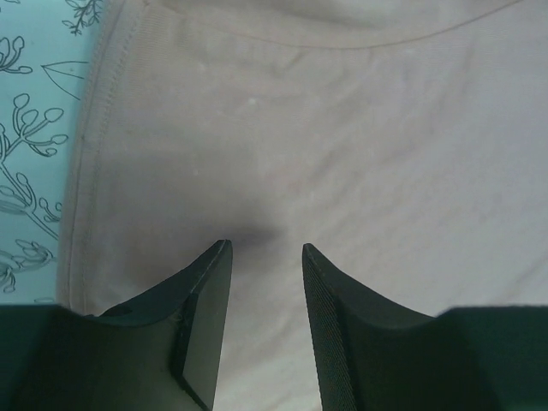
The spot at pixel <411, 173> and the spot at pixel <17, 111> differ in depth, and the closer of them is the spot at pixel <17, 111>.
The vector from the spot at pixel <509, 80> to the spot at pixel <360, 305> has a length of 0.180 metres.
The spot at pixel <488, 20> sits 0.166 metres from the camera.
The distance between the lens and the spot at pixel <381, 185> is 0.177 metres.
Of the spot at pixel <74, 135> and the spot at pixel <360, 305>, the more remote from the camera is the spot at pixel <74, 135>.
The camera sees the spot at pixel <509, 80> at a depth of 0.184 metres.
